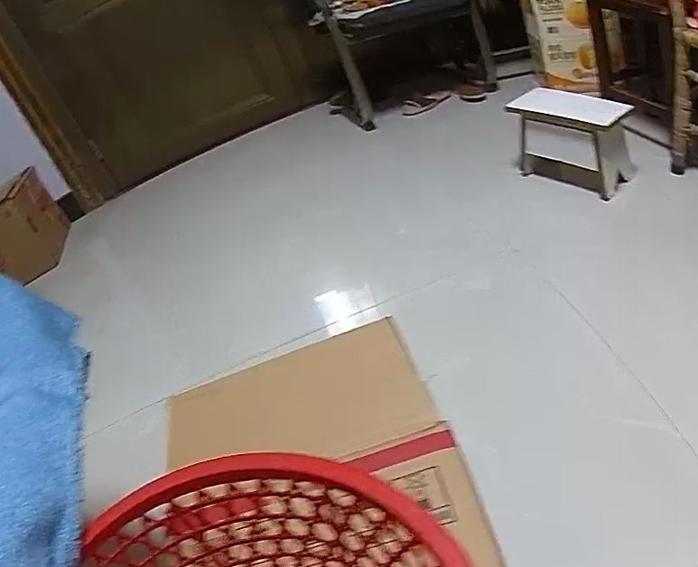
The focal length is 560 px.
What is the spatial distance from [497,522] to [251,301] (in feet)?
2.83

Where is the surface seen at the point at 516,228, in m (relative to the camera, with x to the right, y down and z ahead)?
(0.406, -0.150, 1.329)

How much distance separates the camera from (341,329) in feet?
3.97

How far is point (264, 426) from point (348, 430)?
7.2cm

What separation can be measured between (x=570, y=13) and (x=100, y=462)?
207.0cm

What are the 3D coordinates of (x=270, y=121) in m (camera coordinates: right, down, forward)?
(-0.346, -0.790, 2.572)

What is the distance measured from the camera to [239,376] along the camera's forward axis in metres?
0.49

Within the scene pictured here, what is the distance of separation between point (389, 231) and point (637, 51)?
1.12 m

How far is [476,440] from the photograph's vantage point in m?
0.89

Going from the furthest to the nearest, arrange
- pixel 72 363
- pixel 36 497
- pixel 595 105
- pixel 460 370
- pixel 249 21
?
pixel 249 21 > pixel 595 105 > pixel 460 370 > pixel 72 363 > pixel 36 497

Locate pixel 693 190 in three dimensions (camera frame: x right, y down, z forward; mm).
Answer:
(921, -322, 1297)

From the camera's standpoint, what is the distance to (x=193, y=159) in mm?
2508

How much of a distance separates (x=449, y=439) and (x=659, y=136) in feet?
5.30

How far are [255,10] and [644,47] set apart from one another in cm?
157.8

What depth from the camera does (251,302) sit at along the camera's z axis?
1.40 metres

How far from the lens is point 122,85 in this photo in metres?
2.27

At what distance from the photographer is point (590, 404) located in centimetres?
87.8

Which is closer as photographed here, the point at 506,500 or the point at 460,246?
the point at 506,500

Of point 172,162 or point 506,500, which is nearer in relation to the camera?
point 506,500

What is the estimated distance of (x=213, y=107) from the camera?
8.080 feet

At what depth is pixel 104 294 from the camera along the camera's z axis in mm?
1726

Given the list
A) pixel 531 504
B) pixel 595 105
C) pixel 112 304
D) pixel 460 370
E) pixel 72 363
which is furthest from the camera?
pixel 112 304

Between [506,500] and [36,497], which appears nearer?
[36,497]
